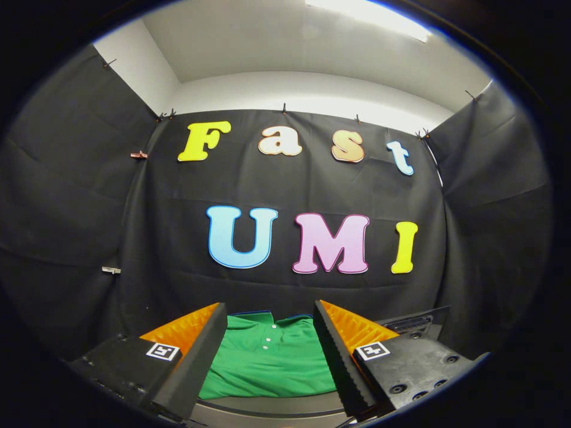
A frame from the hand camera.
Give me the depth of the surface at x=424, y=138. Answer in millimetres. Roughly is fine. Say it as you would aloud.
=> One thousand ninety-seven millimetres
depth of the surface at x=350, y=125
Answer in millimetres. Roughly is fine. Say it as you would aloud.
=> One thousand one hundred millimetres
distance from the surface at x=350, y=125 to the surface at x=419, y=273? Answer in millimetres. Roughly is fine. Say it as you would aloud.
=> One thousand one hundred forty millimetres
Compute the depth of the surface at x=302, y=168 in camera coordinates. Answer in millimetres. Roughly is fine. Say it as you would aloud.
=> Nine hundred eighty-two millimetres
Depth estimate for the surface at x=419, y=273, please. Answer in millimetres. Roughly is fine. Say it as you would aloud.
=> Eight hundred twenty-eight millimetres
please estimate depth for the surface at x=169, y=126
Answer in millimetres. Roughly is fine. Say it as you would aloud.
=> One thousand seventy-five millimetres
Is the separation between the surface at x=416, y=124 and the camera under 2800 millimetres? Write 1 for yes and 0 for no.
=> 1
